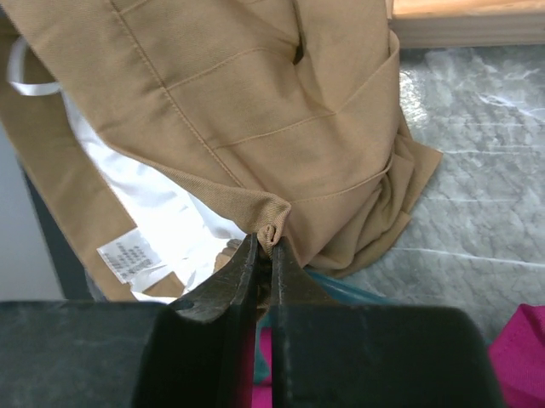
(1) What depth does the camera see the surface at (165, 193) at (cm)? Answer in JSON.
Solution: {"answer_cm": 23.4}
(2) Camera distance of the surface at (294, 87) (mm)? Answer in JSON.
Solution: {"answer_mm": 188}
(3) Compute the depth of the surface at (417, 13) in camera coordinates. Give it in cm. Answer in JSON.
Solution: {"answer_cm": 19.2}
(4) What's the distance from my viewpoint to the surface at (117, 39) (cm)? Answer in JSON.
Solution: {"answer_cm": 15.4}
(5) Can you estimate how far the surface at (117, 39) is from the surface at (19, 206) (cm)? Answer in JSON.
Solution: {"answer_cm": 33.0}
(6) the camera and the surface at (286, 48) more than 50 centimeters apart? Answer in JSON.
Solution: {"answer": false}
